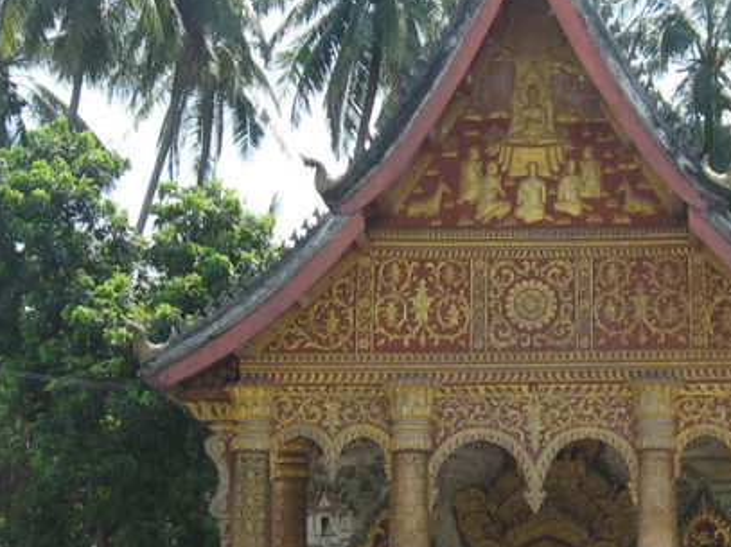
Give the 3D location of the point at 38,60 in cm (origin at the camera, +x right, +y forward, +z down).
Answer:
(-638, 3438, -418)

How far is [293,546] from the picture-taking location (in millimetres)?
17791

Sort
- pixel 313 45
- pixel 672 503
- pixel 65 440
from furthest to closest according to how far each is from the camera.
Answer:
pixel 313 45 > pixel 65 440 > pixel 672 503

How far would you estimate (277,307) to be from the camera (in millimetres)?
16679

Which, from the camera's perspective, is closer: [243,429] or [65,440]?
[243,429]

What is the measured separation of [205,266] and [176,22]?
913cm

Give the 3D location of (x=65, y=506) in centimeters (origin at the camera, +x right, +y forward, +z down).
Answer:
(-442, 2550, 346)

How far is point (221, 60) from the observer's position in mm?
35179

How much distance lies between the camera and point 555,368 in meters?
16.9

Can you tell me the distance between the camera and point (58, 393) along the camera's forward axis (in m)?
24.7

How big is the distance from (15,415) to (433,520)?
822cm

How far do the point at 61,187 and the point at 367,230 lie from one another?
33.2ft

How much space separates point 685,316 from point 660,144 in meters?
1.76

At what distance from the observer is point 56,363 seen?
82.3 feet

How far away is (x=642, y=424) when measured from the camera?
650 inches

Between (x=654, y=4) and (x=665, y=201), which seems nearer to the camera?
(x=665, y=201)

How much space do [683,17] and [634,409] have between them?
2302cm

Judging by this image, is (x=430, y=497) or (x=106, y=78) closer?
(x=430, y=497)

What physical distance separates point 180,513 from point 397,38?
12940 millimetres

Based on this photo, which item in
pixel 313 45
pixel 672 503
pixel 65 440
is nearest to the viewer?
pixel 672 503

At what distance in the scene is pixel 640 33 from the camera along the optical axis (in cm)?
3835

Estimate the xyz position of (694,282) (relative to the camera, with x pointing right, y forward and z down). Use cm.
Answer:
(331, 1698, 8)

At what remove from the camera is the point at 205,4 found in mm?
34055
